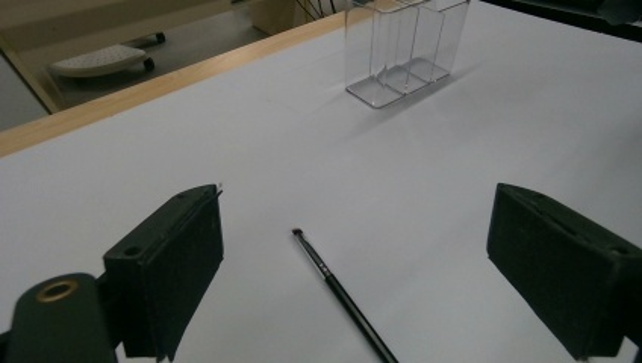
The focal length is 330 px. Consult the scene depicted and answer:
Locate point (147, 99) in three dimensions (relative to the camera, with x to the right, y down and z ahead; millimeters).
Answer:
(-225, -106, 425)

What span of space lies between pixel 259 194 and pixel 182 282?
0.205 m

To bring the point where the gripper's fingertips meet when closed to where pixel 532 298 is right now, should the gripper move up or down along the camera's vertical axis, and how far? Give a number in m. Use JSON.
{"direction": "down", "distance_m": 0.023}

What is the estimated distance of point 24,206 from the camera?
279 millimetres

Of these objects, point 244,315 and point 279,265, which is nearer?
point 244,315

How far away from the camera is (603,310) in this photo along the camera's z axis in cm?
6.2

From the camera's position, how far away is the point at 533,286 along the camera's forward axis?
8.0 cm

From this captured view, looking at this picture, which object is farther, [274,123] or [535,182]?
[274,123]

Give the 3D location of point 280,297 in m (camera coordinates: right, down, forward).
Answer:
(-0.026, 0.076, 0.214)

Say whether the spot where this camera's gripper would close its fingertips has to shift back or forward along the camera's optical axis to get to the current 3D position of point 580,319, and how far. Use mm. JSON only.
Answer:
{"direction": "back", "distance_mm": 46}

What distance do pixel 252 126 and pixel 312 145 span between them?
7.3cm

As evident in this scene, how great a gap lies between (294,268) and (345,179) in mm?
94

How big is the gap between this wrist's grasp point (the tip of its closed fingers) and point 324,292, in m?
0.123

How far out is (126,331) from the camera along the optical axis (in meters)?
0.064

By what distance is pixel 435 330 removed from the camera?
0.640ft

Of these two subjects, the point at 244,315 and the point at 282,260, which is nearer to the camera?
the point at 244,315

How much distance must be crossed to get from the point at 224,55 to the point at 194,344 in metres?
0.431

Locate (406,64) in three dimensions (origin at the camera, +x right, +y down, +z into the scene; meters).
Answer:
(0.089, -0.120, 0.336)

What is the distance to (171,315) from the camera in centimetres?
7.0

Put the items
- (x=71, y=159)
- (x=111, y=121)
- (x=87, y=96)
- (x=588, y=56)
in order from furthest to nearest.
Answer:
(x=87, y=96), (x=588, y=56), (x=111, y=121), (x=71, y=159)

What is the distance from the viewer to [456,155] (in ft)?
0.988

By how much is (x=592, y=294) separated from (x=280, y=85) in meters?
0.377

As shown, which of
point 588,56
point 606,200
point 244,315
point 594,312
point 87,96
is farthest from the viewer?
point 87,96

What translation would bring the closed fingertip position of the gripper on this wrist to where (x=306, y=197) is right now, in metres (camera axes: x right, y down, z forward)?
(-0.022, 0.007, 0.161)

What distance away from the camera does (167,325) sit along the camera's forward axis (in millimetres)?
68

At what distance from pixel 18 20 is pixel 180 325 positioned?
141.9 centimetres

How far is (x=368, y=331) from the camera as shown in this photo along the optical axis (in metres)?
0.194
